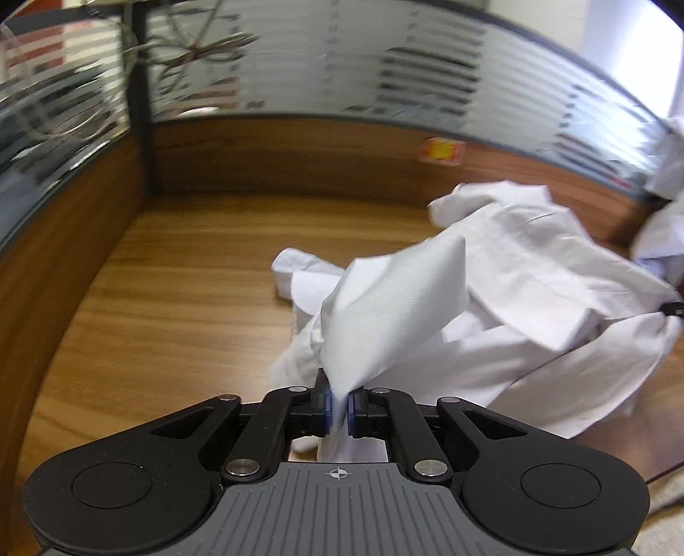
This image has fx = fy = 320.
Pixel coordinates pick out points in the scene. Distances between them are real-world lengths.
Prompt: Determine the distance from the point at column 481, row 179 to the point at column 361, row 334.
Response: 19.2 inches

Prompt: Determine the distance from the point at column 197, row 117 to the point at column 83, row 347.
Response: 15.4 inches

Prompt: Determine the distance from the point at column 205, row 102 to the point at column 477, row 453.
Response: 21.4 inches

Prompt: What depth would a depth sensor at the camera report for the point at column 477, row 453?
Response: 2.4 inches

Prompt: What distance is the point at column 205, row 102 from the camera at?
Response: 16.0 inches

